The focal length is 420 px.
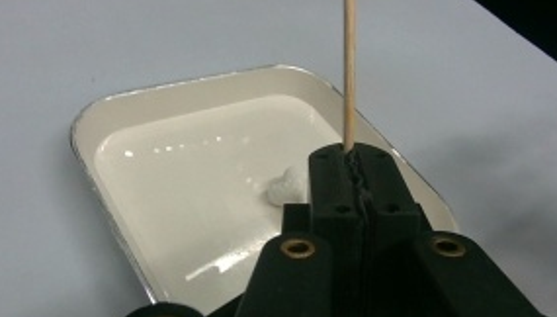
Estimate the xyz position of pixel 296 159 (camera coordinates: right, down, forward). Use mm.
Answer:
(10, 1, 234)

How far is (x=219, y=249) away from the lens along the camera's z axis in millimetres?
185

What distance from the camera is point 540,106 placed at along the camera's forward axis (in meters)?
0.363

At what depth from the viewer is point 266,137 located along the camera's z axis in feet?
0.784

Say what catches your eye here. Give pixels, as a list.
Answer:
- thin wooden stick [346, 28]

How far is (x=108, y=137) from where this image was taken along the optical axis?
208mm

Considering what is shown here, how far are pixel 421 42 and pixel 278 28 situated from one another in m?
0.142

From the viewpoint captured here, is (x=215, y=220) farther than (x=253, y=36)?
No

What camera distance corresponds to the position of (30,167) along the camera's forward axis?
0.623 feet

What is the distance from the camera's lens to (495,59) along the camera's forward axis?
40.4 centimetres

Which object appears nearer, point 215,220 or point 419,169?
point 215,220

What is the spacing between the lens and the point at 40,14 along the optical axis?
0.855 ft

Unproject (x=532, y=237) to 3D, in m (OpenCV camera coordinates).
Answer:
(0.154, 0.048, 0.245)

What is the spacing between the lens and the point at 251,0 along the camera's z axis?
34.2cm

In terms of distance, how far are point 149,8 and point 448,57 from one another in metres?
0.255

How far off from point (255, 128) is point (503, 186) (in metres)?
0.168

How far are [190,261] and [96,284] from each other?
0.036 metres

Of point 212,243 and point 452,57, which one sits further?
point 452,57
